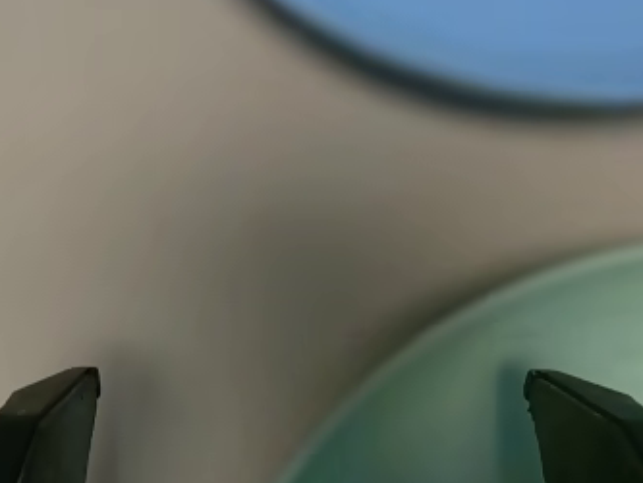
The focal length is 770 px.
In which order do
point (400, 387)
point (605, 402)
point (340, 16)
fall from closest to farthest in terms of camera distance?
point (605, 402) → point (400, 387) → point (340, 16)

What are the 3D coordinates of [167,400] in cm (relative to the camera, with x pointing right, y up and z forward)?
(-3.0, -3.1, 14.4)

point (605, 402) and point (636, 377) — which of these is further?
point (636, 377)

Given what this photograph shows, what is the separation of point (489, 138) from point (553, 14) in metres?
0.03

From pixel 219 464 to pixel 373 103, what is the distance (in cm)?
8.2

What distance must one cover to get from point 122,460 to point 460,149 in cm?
9.3

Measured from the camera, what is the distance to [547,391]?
116 millimetres

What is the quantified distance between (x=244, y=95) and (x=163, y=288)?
46mm

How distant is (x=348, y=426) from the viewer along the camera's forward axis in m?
0.14

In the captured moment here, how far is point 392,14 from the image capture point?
0.548 ft

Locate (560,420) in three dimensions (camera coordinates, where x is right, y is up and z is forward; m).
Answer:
(0.034, -0.026, 0.110)

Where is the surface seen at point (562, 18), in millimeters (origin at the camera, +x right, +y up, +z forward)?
(50, 46, 168)

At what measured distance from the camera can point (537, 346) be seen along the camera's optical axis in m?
0.15

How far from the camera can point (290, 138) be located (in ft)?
0.54

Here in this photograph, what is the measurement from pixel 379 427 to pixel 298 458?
1.6 cm

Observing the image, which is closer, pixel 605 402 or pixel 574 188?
pixel 605 402

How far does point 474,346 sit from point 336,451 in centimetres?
3.3

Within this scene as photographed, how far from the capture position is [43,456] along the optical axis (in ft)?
0.30

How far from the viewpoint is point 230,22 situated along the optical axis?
17.3 cm

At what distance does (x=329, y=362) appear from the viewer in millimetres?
147

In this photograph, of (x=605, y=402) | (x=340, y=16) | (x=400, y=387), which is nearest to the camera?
(x=605, y=402)

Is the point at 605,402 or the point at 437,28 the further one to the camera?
the point at 437,28

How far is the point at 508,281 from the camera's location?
154 mm
